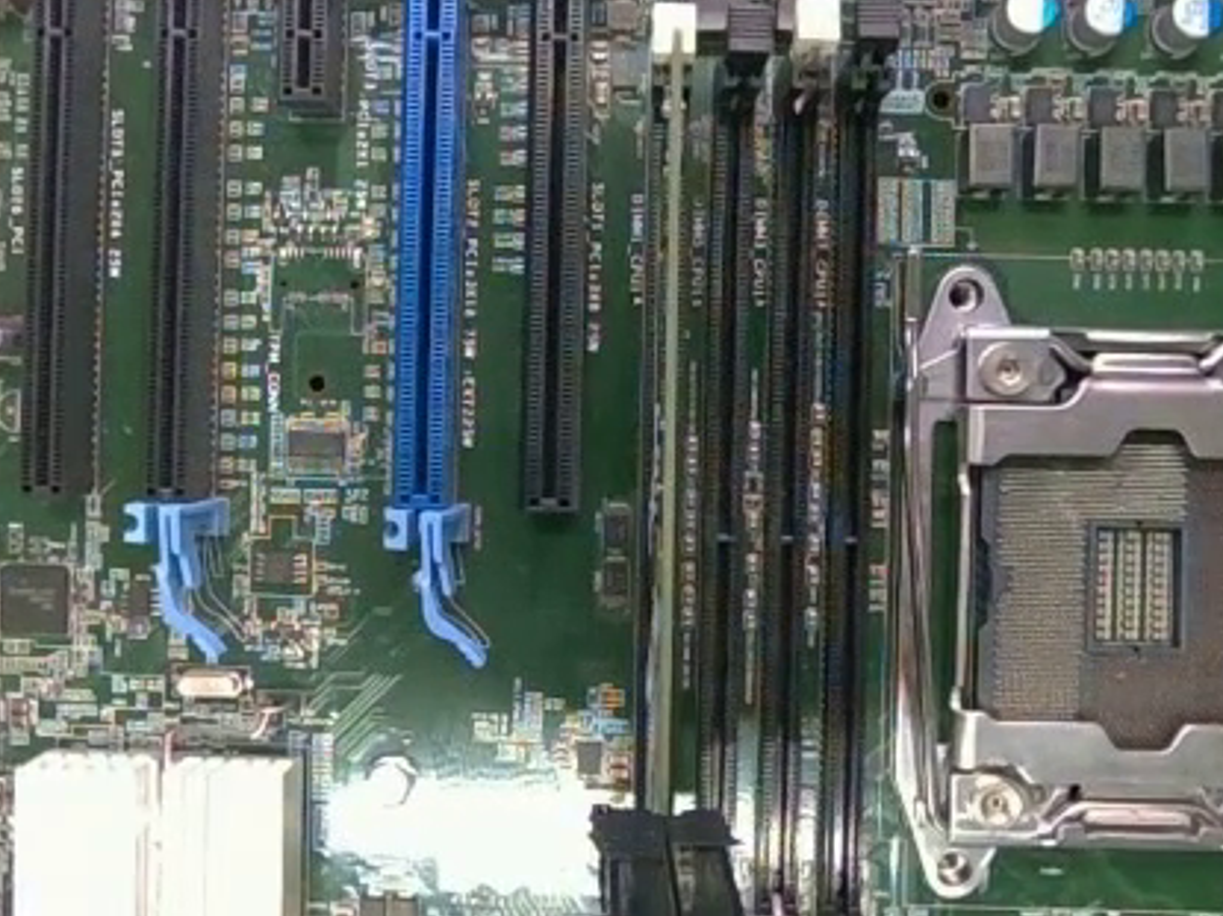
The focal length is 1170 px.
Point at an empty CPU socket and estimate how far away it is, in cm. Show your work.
Pixel: (1130, 578)
Edge pixels: (1146, 848), (1159, 330)
Size in pixels = √((1159 − 1146)² + (848 − 330)²) = 518 px
Physical size ≈ 8.3 cm
Distance = focal length × physical size ÷ size in pixels = 1170 × 8.3 ÷ 518 = 18.7 cm
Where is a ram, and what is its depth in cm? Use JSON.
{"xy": [667, 434], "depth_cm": 18.8}
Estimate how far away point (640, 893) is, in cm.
11.5
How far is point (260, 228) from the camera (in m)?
0.194
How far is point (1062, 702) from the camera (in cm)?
18.7
